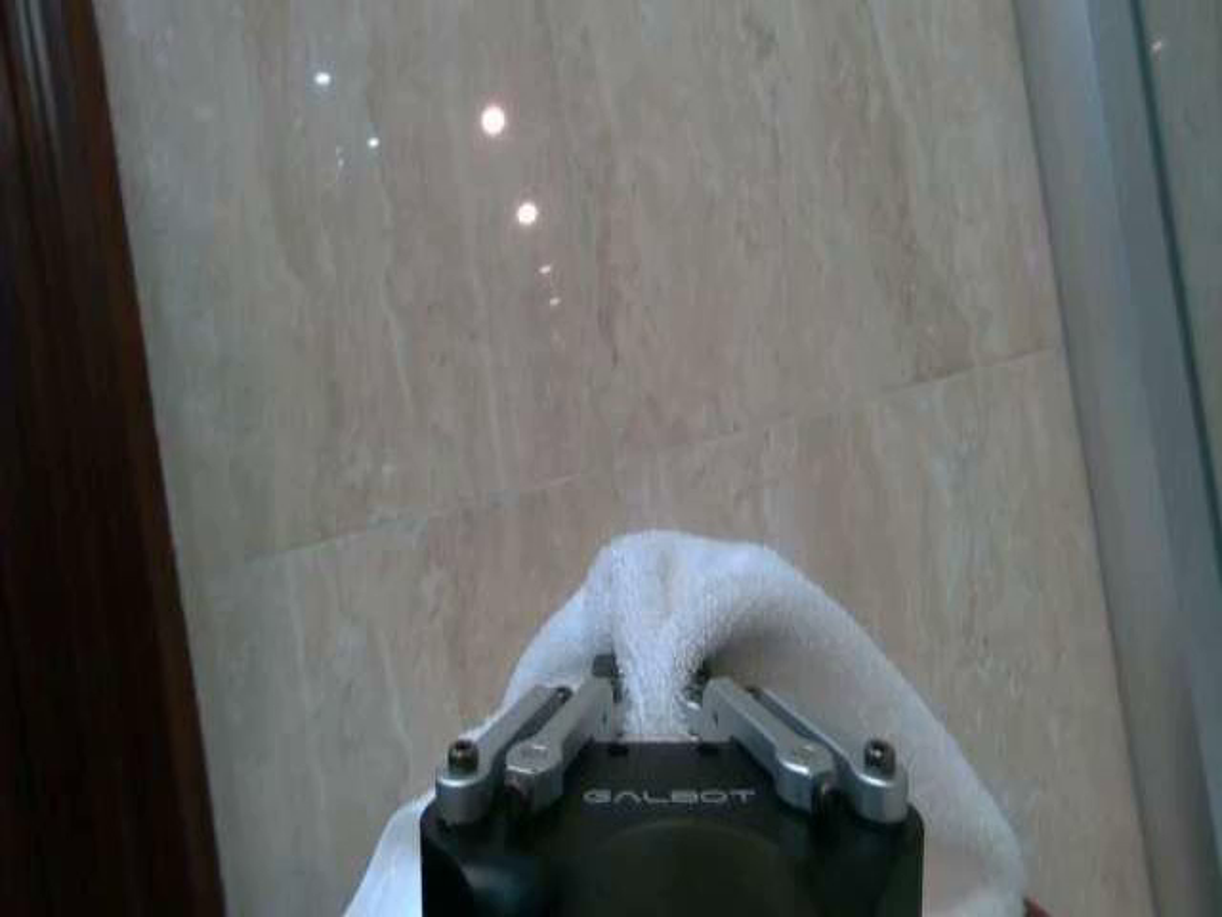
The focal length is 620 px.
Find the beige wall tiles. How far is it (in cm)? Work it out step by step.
Pixel: (573, 346)
Edges: (163, 458), (1081, 458)
Apparent size = 1081 - 163 = 918 px
Actual size: about 50.9 cm
Depth = focal length * actual size / apparent size = 620 * 50.9 / 918 = 34.4 cm
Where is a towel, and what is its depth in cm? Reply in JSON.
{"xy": [711, 621], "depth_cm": 18.1}
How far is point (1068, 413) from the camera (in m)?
0.342
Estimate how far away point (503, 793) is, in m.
0.130
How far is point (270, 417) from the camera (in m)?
0.340
